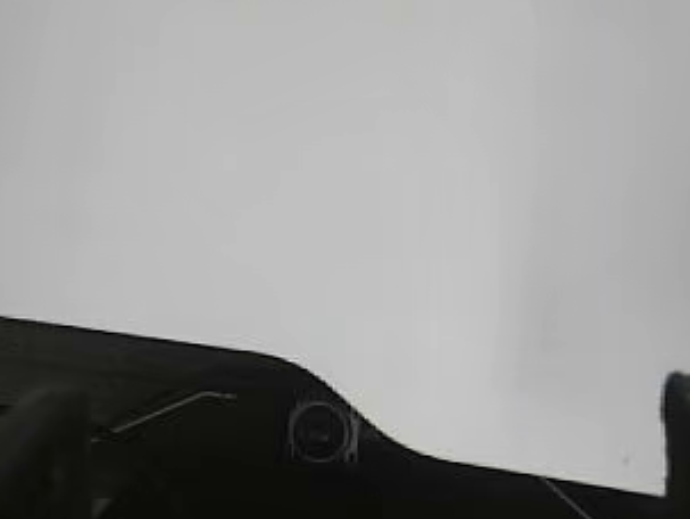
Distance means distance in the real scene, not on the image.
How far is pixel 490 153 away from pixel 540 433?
8.8 cm

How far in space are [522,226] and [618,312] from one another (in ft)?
0.128

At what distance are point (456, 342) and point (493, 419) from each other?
26 millimetres

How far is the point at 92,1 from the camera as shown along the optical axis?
0.387m

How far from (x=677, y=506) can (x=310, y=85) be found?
0.883 ft

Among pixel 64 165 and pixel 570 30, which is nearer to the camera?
pixel 570 30

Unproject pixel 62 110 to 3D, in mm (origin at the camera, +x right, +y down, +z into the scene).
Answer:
(-98, -52, 391)

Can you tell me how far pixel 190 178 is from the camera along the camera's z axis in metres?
0.377

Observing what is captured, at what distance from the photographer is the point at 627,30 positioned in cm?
33.4

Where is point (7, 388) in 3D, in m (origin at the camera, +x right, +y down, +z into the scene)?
(-0.397, 0.152, 1.345)

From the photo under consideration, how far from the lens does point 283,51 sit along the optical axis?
0.367 meters

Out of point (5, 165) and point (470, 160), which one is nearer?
point (470, 160)

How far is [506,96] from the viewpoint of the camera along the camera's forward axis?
0.345m

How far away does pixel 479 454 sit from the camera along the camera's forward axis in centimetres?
34.7

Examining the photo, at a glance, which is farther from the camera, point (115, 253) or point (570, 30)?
point (115, 253)

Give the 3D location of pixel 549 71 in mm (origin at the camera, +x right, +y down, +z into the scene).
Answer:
(63, -58, 341)

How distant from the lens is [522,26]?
34.3 cm

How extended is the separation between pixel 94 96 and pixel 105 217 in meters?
0.042

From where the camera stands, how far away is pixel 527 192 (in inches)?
13.51

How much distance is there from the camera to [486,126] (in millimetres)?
347

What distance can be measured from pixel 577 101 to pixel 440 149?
45mm
